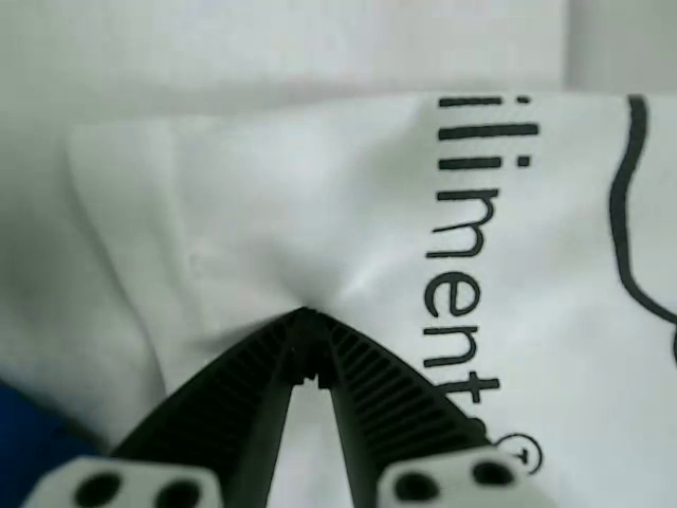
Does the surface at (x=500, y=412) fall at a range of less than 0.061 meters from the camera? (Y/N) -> N.
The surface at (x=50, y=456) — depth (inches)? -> I'd estimate 4.9 inches.
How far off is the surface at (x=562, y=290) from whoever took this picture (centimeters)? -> Estimated at 14.6 centimeters.
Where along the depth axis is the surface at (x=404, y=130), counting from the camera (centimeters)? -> That's 12.9 centimeters.
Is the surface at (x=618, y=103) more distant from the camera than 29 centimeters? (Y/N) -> N.
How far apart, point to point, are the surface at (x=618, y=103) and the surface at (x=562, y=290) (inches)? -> It comes to 2.2 inches.
